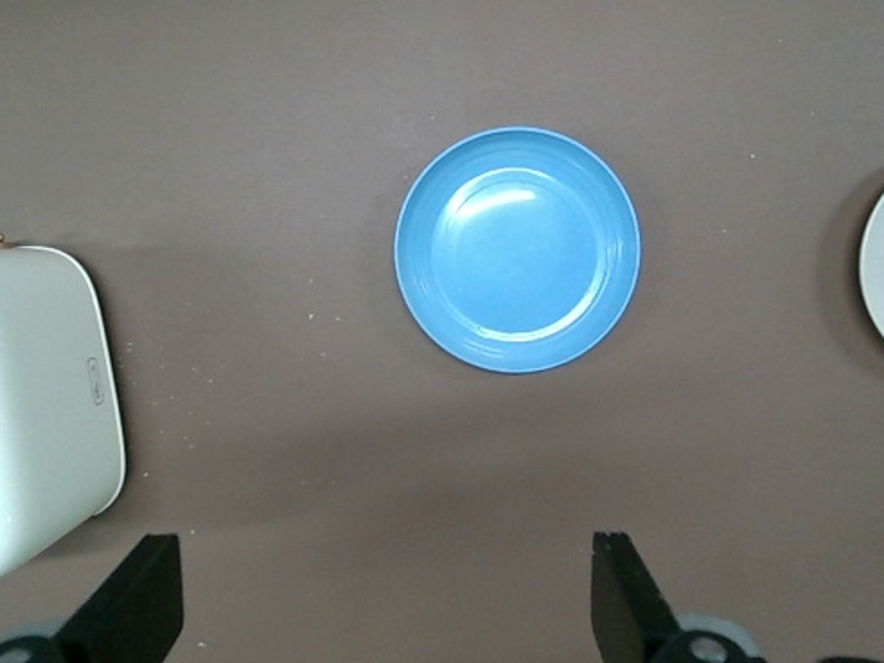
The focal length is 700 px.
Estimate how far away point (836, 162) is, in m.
0.580
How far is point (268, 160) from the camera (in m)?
0.586
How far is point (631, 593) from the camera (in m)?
0.122
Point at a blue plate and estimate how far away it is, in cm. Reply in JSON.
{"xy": [518, 230], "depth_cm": 57.9}
